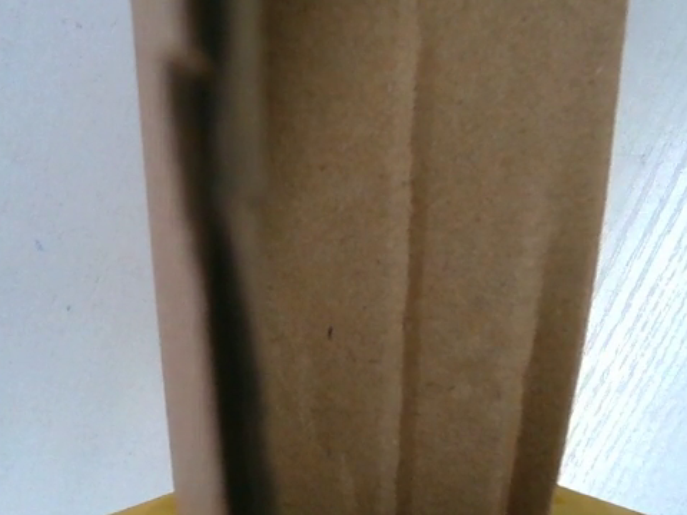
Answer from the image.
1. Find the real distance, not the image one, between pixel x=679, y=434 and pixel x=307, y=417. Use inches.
The distance is about 5.5 inches.
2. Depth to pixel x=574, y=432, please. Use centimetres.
Somewhere near 15.4 centimetres.
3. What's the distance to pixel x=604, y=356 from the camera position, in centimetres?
I'd estimate 15.1 centimetres.
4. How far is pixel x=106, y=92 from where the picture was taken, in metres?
About 0.152 metres from the camera.
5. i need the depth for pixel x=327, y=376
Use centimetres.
6.0 centimetres or so.
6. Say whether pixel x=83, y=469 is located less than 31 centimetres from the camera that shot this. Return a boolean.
True
